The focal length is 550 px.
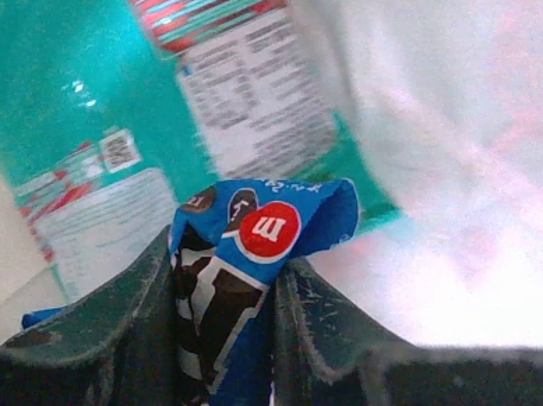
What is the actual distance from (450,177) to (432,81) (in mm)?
41

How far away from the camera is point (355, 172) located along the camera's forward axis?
0.707ft

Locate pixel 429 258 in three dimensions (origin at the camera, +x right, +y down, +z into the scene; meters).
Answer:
(0.062, 0.022, 0.219)

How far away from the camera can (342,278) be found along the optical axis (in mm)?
220

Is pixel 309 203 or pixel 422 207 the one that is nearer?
pixel 309 203

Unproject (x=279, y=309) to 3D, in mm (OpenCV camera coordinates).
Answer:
(1, 19, 100)

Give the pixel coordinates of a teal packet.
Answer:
(117, 77)

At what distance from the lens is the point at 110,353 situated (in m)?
0.070

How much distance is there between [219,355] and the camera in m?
0.118

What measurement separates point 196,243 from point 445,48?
15.6 cm

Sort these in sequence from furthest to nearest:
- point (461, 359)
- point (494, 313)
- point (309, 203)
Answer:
1. point (494, 313)
2. point (309, 203)
3. point (461, 359)

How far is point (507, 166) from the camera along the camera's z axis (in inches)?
8.68

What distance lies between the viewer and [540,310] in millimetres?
214

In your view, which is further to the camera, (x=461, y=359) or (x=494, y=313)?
(x=494, y=313)

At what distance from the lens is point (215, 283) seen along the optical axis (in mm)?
114

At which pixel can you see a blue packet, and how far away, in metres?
(270, 221), 0.115 metres

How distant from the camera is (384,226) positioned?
22.1 cm

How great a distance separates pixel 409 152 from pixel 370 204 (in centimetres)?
2.9

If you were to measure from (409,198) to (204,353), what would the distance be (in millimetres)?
129
